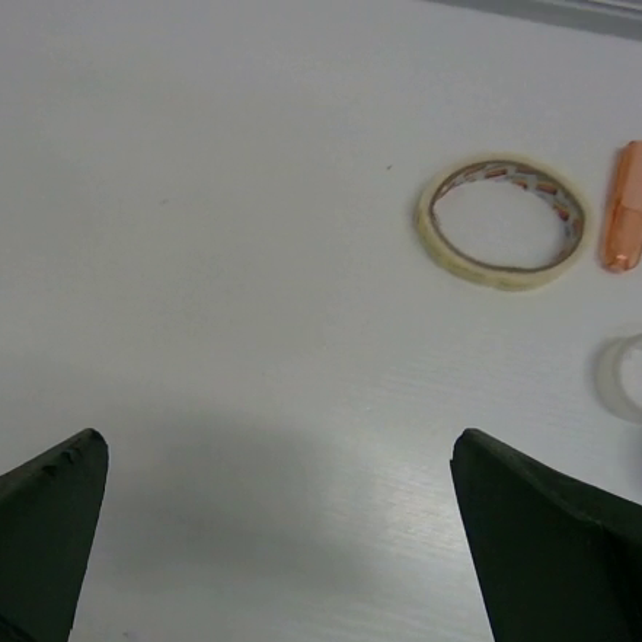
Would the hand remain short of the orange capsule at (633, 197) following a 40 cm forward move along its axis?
no
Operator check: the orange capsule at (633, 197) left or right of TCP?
Easy: right.
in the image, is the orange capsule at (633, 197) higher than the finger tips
Yes.
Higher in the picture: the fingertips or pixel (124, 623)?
The fingertips are higher in the picture.
